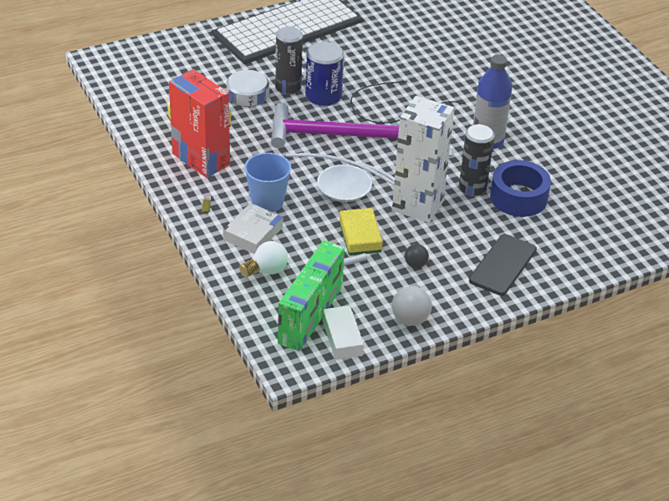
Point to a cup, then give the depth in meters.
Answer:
(268,179), 2.626 meters

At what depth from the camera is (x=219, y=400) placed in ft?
10.358

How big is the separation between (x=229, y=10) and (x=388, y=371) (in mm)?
2197

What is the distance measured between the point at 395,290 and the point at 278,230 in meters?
0.252

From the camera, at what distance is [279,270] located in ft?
8.068

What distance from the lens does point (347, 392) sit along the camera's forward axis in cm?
318.8

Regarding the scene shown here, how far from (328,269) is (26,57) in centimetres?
202.6

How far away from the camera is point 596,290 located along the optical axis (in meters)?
2.483

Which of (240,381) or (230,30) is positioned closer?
(230,30)

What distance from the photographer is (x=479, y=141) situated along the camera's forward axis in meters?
2.567

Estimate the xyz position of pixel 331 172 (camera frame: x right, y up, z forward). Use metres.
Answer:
(-0.005, 0.146, 2.668)

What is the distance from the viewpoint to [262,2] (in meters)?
4.348

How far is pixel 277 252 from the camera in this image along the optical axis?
8.026 ft

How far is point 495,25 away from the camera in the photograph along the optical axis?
10.118 ft

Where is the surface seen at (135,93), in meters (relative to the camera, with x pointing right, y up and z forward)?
(-0.397, 0.314, 2.852)

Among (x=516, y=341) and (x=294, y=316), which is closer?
(x=294, y=316)

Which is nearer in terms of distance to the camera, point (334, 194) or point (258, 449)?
point (334, 194)

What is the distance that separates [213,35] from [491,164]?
2.247 ft
